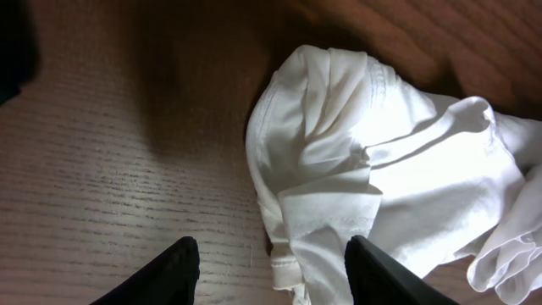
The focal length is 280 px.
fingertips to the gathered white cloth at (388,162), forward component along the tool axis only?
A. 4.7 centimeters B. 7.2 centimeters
B.
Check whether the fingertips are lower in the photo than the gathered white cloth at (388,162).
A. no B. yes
B.
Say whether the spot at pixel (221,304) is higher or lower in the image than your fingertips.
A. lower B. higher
A.
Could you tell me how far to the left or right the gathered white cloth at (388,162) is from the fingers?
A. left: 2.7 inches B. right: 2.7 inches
B.
